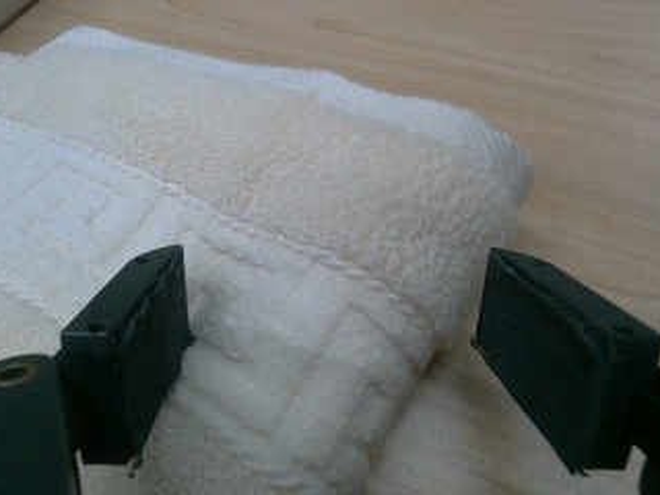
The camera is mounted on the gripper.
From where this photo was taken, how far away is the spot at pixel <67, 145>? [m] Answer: 0.120 metres
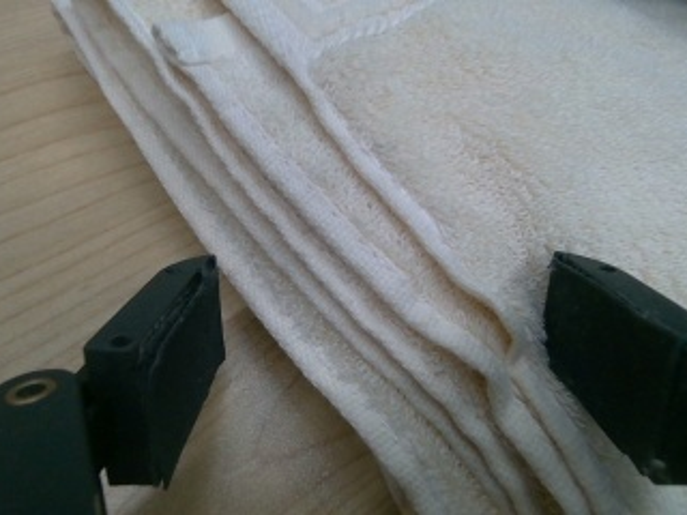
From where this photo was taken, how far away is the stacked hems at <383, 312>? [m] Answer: 0.086 metres
